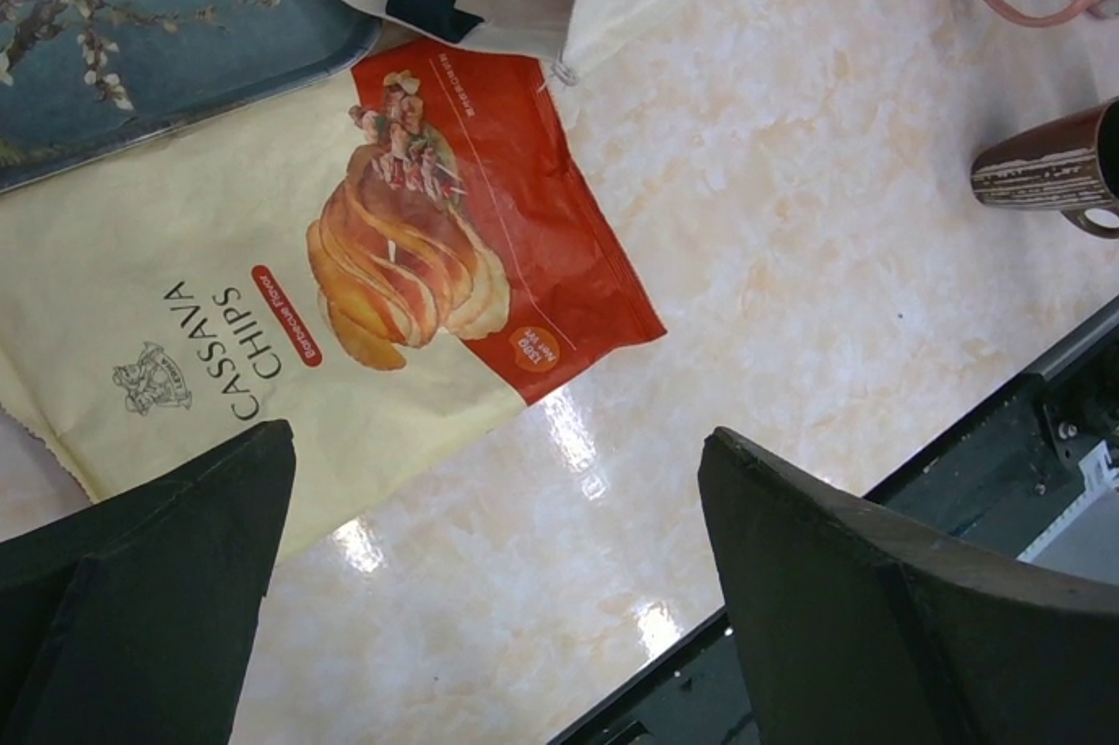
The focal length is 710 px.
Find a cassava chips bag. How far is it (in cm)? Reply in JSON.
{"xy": [337, 264], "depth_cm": 32.7}
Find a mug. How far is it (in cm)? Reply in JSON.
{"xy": [1074, 166], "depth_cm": 45.1}
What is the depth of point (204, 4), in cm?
31.2
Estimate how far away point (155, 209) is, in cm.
29.4
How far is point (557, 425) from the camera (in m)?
0.394
